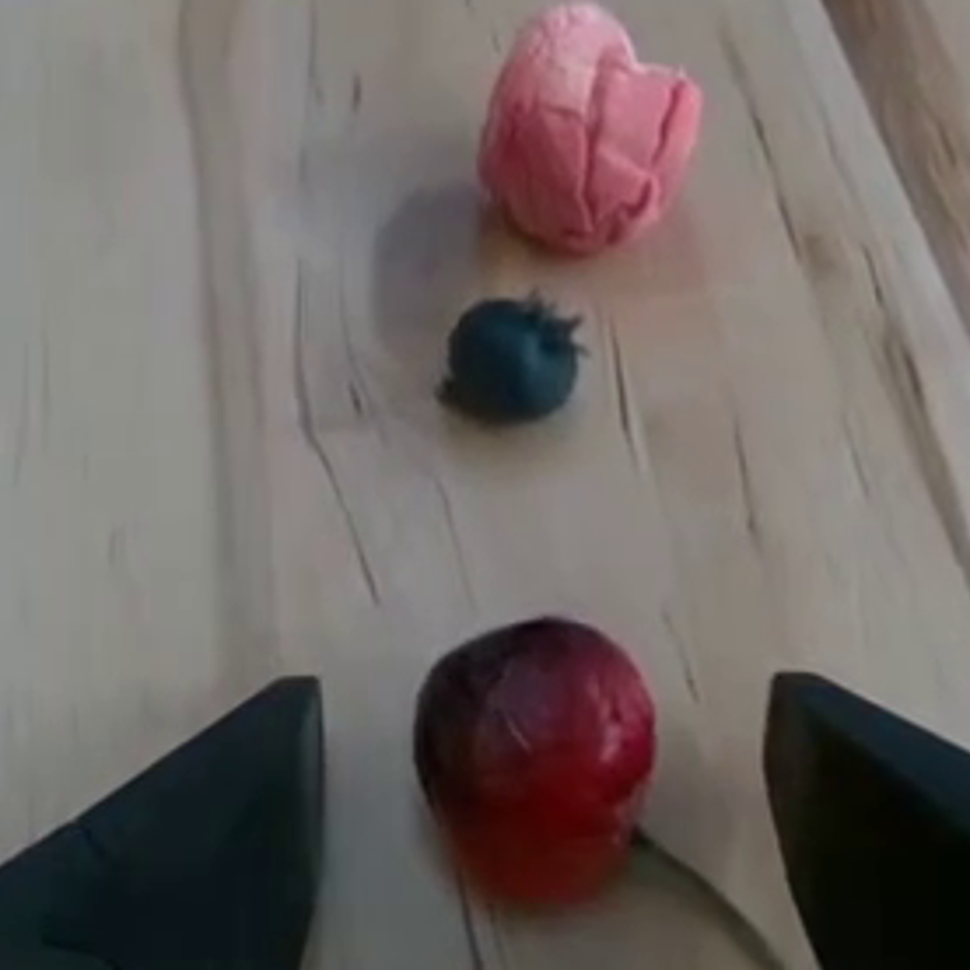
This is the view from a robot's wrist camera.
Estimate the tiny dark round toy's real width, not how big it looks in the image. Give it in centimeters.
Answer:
1.5
